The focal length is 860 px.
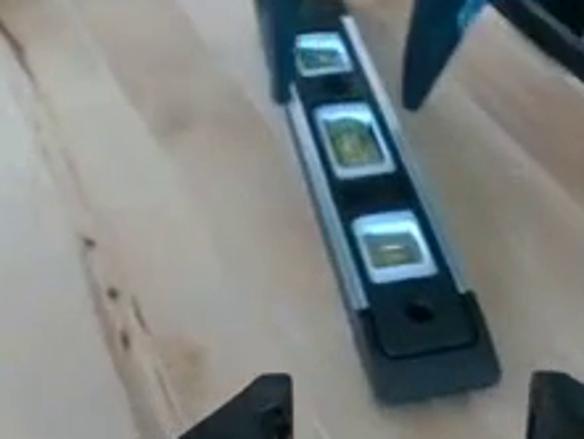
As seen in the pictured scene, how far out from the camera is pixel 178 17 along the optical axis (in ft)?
1.382

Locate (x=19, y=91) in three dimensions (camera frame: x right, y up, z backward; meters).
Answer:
(-0.117, 0.055, -0.381)

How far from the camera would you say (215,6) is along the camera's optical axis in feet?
1.400

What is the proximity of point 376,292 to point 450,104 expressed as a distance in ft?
0.406

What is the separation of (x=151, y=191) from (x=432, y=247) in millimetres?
112

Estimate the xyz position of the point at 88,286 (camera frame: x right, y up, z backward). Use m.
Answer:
(-0.070, -0.024, -0.301)

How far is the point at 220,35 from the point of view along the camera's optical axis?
410mm

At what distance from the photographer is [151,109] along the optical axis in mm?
370

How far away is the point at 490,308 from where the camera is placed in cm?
29.0

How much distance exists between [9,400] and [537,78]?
0.259 meters

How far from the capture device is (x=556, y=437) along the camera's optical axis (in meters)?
0.091

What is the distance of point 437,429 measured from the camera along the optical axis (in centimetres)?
25.6

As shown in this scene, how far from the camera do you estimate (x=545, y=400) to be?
0.098 m

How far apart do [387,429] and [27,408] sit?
0.111 m

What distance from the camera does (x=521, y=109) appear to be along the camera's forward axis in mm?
366

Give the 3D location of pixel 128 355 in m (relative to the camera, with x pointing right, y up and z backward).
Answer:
(-0.053, -0.044, -0.279)

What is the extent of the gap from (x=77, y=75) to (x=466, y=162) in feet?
0.576

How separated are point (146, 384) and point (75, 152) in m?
0.120
